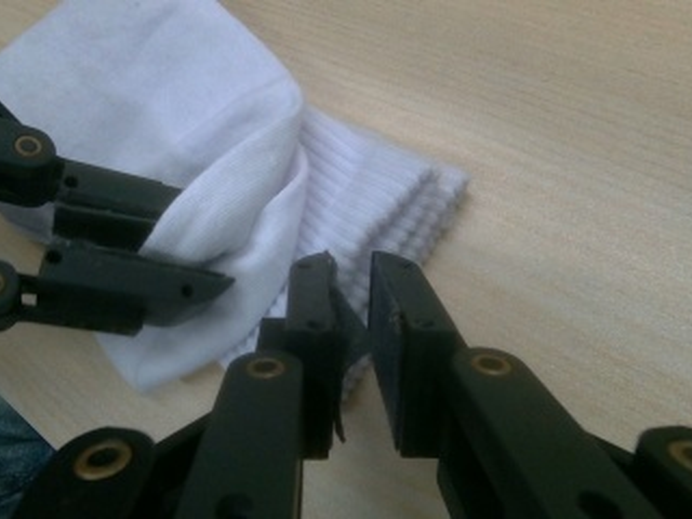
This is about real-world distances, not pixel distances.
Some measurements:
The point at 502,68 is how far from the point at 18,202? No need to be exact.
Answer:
125 mm.
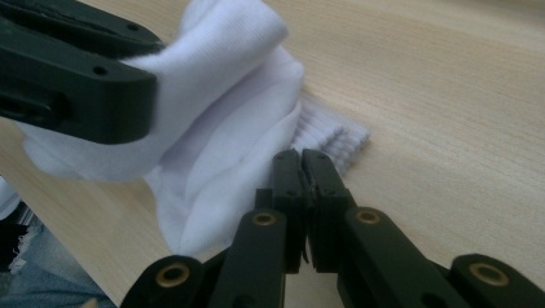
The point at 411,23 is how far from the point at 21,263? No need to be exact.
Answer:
345 mm.
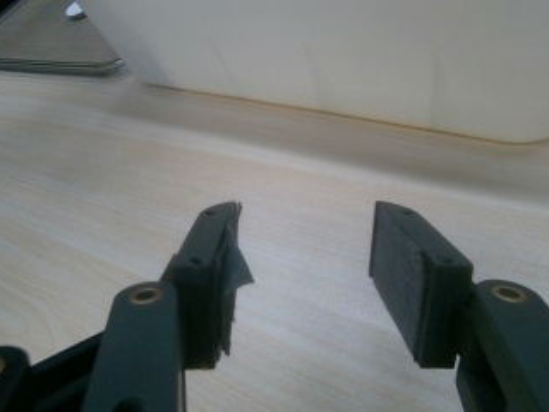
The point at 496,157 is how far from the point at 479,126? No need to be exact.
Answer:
16 mm.
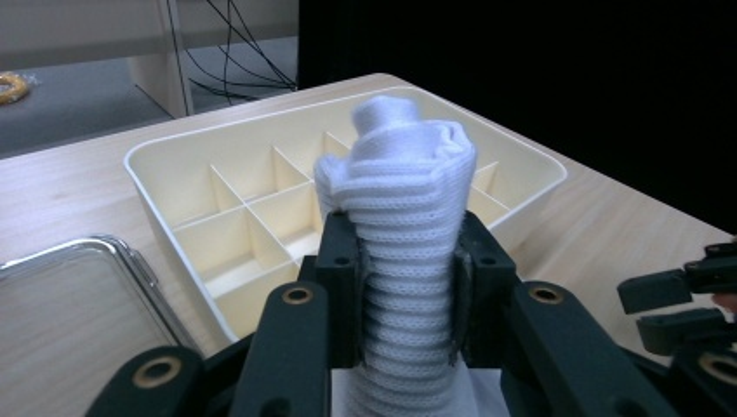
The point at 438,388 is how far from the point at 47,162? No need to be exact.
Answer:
418 mm.
